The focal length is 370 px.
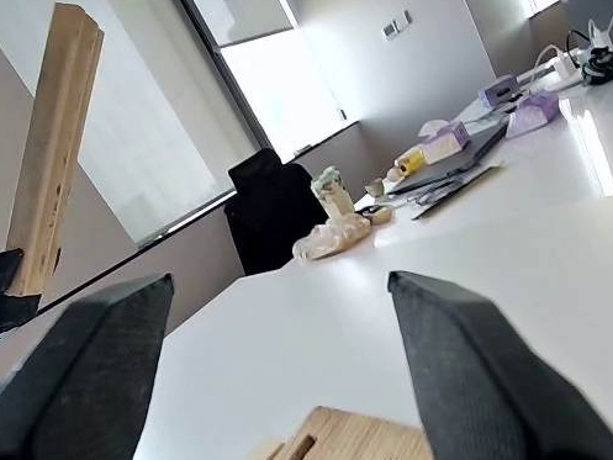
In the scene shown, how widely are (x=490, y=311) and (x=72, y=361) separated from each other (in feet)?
0.241

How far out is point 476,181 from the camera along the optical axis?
2.452ft

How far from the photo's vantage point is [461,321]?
0.067m

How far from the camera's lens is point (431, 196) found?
31.56 inches

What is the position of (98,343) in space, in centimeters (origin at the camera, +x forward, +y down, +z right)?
(6.4, 2.0, -3.7)

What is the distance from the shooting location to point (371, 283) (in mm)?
565

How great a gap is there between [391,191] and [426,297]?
926 mm

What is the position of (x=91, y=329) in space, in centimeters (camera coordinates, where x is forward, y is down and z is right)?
(6.4, 1.8, -3.8)

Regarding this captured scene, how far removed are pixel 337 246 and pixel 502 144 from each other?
1.453 feet

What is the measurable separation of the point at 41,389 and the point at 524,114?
101.3cm

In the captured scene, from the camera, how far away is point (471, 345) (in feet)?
0.205

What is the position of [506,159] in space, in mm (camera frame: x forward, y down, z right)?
(762, -136, 392)

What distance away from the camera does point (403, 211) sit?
32.21 inches

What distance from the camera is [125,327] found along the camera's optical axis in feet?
0.237

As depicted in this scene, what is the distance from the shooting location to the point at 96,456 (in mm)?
61

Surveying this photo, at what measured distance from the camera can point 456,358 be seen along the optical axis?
0.217ft

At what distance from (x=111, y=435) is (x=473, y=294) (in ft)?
0.244

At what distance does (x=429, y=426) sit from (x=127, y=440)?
0.204ft
